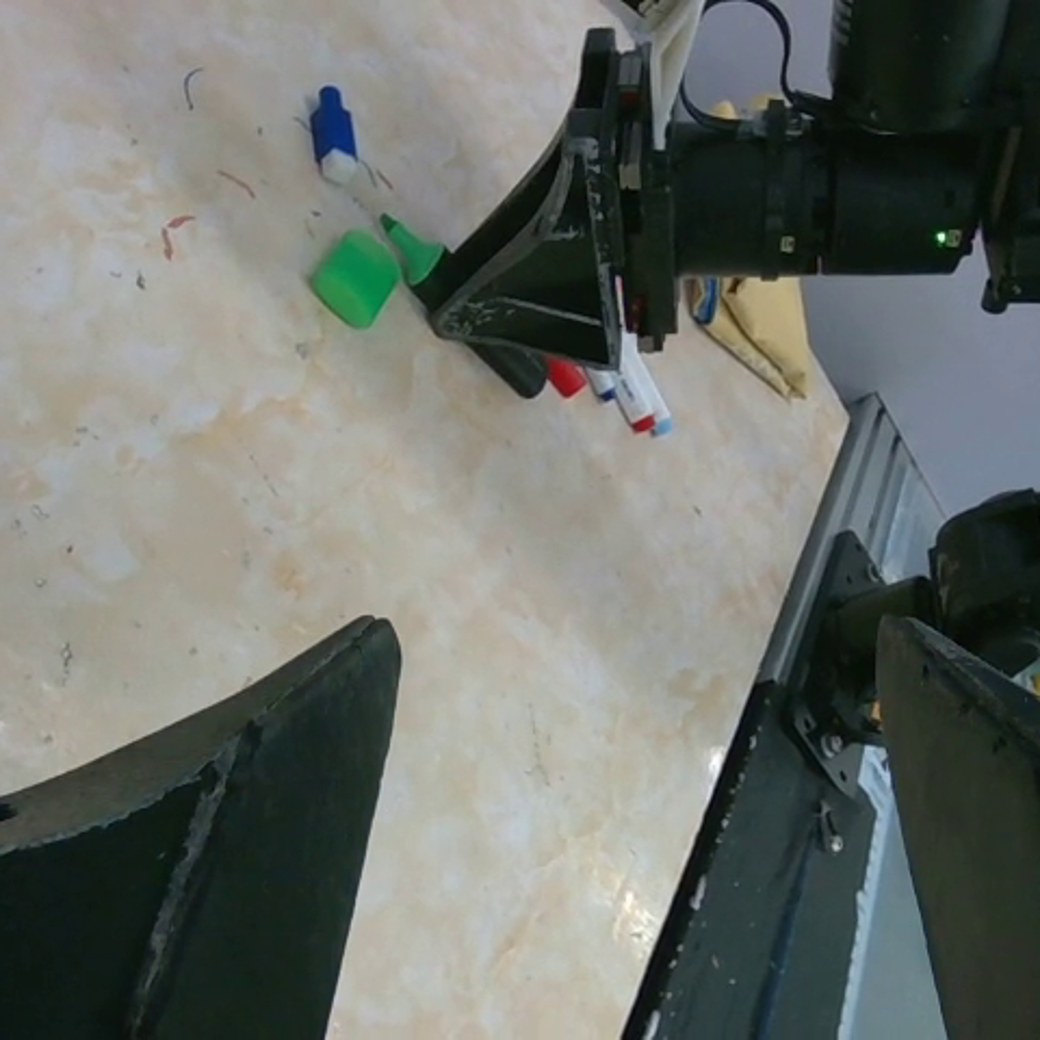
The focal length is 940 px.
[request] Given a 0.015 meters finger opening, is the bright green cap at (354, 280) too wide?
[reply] Yes
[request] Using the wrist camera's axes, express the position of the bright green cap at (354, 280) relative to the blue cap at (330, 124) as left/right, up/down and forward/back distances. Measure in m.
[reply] Right by 0.017 meters, down by 0.068 meters, back by 0.024 meters
